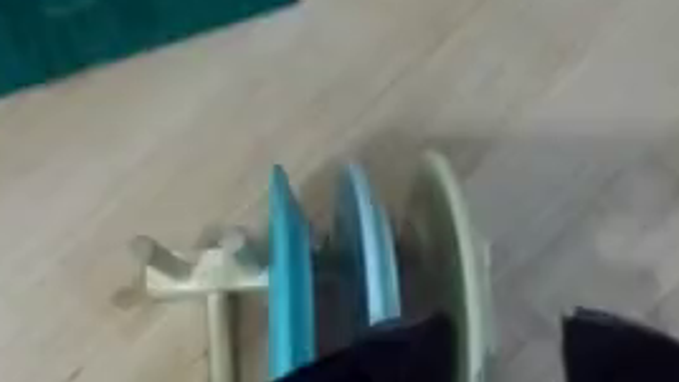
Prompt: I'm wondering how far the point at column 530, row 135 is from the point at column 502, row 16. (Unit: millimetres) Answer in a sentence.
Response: The point at column 502, row 16 and the point at column 530, row 135 are 52 mm apart.

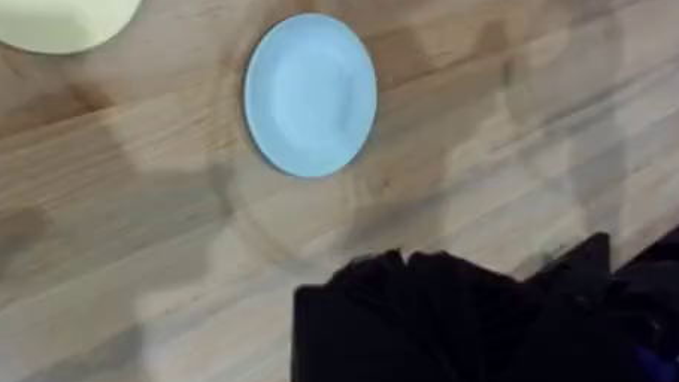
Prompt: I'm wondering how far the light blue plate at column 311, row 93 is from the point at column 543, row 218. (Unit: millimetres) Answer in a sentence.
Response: The point at column 543, row 218 and the light blue plate at column 311, row 93 are 334 mm apart.

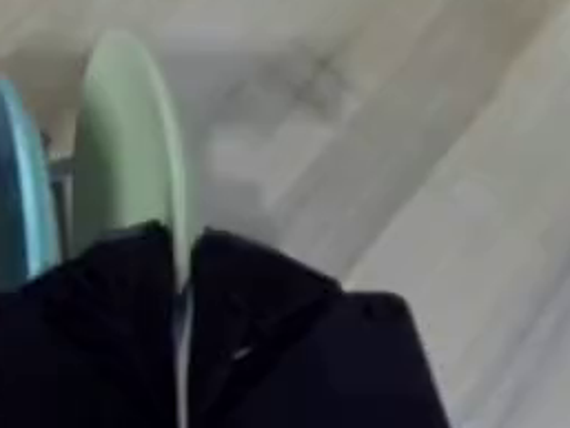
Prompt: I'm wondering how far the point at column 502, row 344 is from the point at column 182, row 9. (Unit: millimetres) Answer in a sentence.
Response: The point at column 182, row 9 and the point at column 502, row 344 are 212 mm apart.

